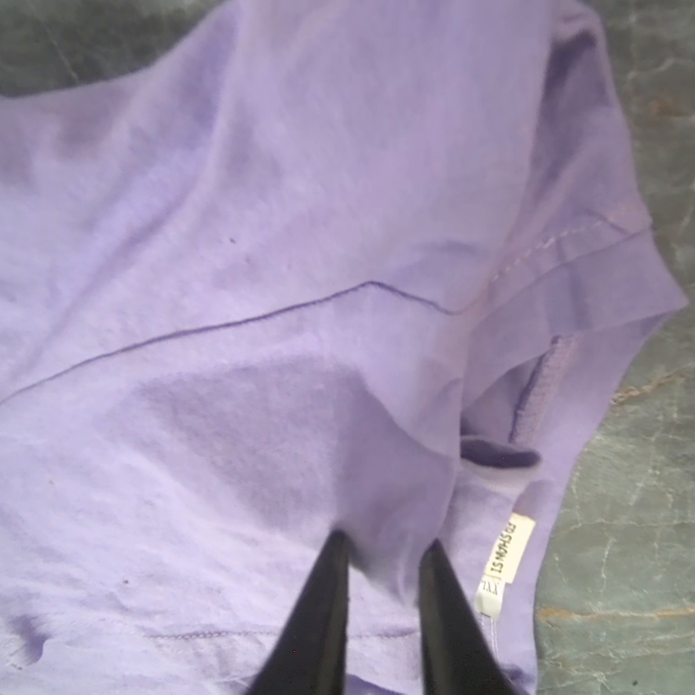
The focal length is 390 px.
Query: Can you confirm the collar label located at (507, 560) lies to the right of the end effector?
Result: yes
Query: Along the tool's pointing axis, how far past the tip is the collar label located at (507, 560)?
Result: 3.0 centimetres
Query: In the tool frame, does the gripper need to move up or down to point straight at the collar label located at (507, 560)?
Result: down
